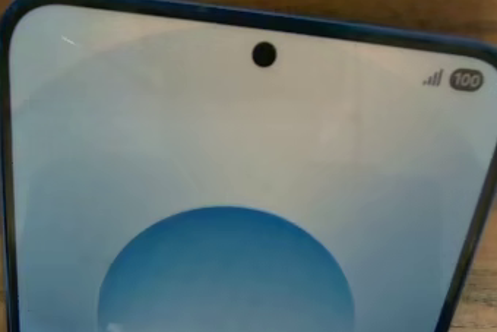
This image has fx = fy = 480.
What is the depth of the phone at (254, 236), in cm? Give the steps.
Real span ~ 8.0 cm
Edges: (3, 236), (480, 236)
Span in the image = 480 - 3 = 477 px
Distance = focal length * real span / span in the image = 480 * 8.0 / 477 = 8.1 cm
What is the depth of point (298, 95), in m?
0.070
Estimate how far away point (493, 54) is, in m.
0.072
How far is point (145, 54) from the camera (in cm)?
6.8
